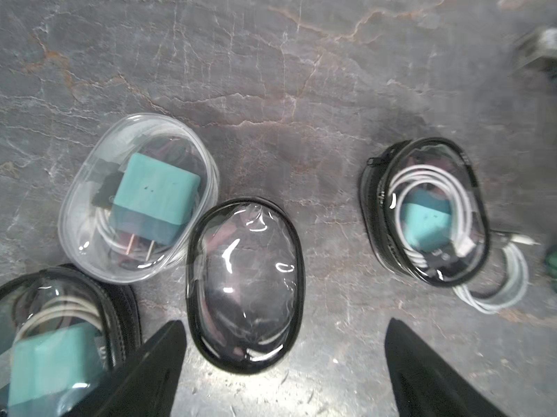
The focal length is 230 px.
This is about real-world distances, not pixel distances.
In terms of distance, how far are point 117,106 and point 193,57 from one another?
0.07 m

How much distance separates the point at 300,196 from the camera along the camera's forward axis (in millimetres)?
194

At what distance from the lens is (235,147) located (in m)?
0.19

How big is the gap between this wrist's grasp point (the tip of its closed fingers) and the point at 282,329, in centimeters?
7.6

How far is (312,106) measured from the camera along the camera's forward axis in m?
0.20

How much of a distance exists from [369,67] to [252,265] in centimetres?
19.0

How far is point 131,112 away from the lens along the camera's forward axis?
0.590ft

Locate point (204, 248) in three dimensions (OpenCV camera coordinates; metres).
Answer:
(-0.049, 0.025, 0.158)

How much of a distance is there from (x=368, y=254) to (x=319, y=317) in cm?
6.4

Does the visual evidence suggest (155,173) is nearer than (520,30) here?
Yes

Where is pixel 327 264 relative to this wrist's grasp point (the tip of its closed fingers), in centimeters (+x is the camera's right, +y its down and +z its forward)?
(3.9, -0.4, 9.9)

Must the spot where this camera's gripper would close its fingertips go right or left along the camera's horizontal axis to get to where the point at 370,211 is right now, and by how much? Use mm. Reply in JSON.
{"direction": "right", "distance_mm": 72}

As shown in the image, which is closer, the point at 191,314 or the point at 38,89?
the point at 191,314

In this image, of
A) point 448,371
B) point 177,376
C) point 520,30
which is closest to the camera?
point 448,371

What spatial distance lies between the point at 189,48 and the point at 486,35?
27.6 centimetres

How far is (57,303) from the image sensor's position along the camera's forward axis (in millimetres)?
142

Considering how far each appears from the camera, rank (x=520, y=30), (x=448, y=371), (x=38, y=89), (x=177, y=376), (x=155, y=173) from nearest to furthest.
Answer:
(x=448, y=371) → (x=177, y=376) → (x=155, y=173) → (x=38, y=89) → (x=520, y=30)

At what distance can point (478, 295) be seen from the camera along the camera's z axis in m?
0.21

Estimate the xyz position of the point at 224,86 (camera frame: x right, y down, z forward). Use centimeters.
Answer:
(-4.4, -9.3, 18.8)

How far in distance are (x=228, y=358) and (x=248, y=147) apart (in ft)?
0.46

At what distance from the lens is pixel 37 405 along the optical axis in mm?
138

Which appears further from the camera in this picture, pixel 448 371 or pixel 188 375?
pixel 188 375

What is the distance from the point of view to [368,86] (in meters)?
0.20

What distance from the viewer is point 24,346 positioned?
14.0 centimetres

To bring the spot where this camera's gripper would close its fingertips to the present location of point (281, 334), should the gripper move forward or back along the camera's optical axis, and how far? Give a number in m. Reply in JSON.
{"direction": "forward", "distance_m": 0.066}

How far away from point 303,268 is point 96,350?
0.445 ft

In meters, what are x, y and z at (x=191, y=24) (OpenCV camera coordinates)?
(-0.070, -0.140, 0.187)
